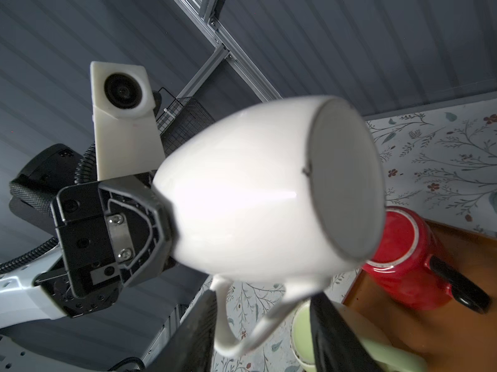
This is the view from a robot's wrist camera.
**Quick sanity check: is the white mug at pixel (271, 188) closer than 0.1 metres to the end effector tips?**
Yes.

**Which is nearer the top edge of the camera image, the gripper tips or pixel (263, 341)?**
The gripper tips.

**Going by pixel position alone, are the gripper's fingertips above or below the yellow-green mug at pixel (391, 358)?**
Above.

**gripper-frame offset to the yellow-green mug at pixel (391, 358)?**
Right 0.116 metres; down 0.129 metres; forward 0.037 metres.

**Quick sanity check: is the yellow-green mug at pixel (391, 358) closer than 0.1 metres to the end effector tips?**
No.

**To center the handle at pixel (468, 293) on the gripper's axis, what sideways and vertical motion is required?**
Right 0.184 metres; down 0.080 metres.

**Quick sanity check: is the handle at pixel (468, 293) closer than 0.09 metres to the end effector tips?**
No.

